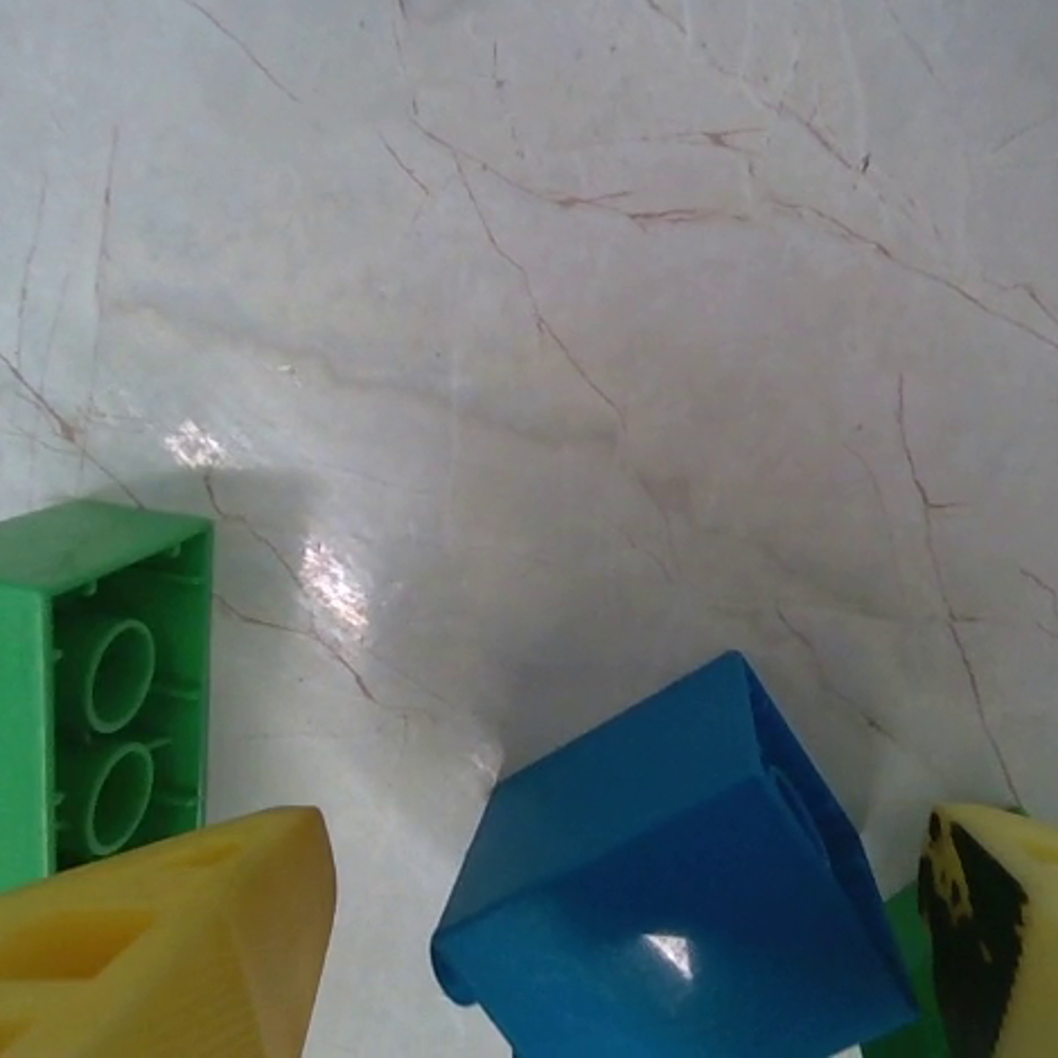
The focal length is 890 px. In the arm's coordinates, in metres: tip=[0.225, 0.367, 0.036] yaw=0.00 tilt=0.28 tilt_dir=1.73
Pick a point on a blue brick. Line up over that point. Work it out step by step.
Blue brick: at (680, 880)
Where the gripper would land: (626, 854)
Offset right in the image ≈ 0.005 m
Offset up in the image ≈ 0.001 m
Image right, in the arm's axes = (cos(yaw), sin(yaw)) = (cos(0.00), sin(0.00)) = (1.000, 0.000)
Image up, in the arm's axes = (-sin(yaw), cos(yaw)) = (0.000, 1.000)
Move = offset right × image right + offset up × image up = 0.005 × (1.000, 0.000) + 0.001 × (0.000, 1.000) = (0.005, 0.001) m
New position = tip + move = (0.225, 0.367) + (0.005, 0.001) = (0.230, 0.368) m
Distance to move = √(0.005² + 0.001²) = 0.005 m
Already lined up (within 0.02 m)? 0.005 < 0.02, so yes
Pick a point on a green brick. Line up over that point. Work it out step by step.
Green brick: at (50, 732)
Where the gripper would land: (626, 854)
Offset right in the image ≈ -0.059 m
Offset up in the image ≈ 0.015 m
Image right, in the arm's axes = (cos(yaw), sin(yaw)) = (cos(0.00), sin(0.00)) = (1.000, 0.000)
Image up, in the arm's axes = (-sin(yaw), cos(yaw)) = (0.000, 1.000)
Move = offset right × image right + offset up × image up = -0.059 × (1.000, 0.000) + 0.015 × (0.000, 1.000) = (-0.059, 0.015) m
New position = tip + move = (0.225, 0.367) + (-0.059, 0.015) = (0.166, 0.382) m
Distance to move = √((-0.059)² + 0.015²) = 0.061 m
Already lined up (within 0.02 m)? 0.061 ≥ 0.02, so no
